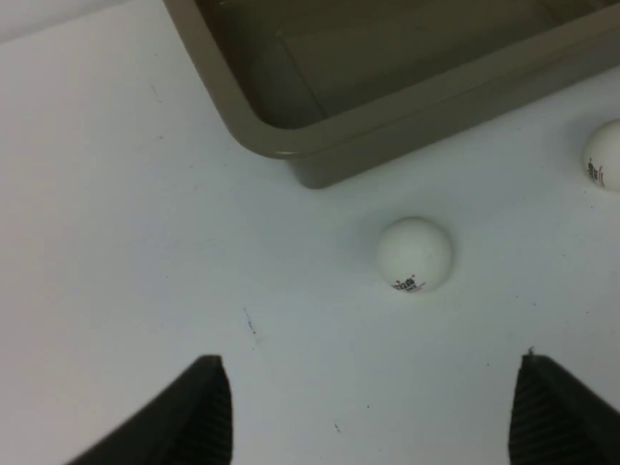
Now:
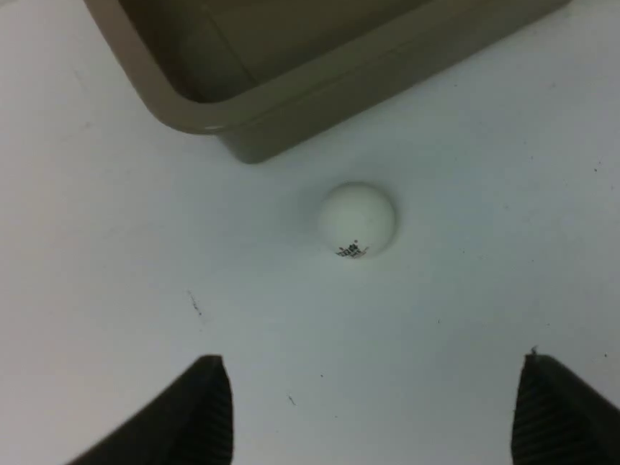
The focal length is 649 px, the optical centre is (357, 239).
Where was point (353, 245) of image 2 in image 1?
[410, 280]
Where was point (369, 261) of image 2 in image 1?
[423, 297]
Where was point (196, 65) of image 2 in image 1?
[267, 88]
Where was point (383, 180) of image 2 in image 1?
[441, 216]
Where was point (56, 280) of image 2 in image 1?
[118, 286]
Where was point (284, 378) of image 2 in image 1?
[330, 404]
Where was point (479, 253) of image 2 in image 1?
[532, 298]
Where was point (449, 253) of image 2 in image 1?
[502, 296]
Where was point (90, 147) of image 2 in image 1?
[160, 160]
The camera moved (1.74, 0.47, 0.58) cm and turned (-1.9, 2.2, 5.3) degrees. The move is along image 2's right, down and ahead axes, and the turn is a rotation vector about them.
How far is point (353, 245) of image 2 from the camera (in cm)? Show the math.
In image 1: (410, 280)
Lens distortion: small
Without the rotation = (410, 280) rotated by (1.9, -2.2, -5.3) degrees = (388, 254)
Shift in x = 388 - 353 = 35 px
Pixels from centre = 388 - 357 = 31 px
Depth = (focal length · move right - pixels from centre · move ahead) / shift = (649 · 1.74 - 31 · 0.58) / 35 = (1129.26 - 17.98) / 35 = 1111.28 / 35 = 31.8 cm
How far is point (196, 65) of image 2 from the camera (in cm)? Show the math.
In image 1: (267, 88)
Lens distortion: small
Without the rotation = (267, 88) rotated by (1.9, -2.2, -5.3) degrees = (226, 74)
Shift in x = 226 - 196 = 30 px
Pixels from centre = 226 - 357 = -131 px
Depth = (focal length · move right - pixels from centre · move ahead) / shift = (649 · 1.74 - (-131) · 0.58) / 30 = (1129.26 - (-75.98)) / 30 = 1205.24 / 30 = 40.2 cm
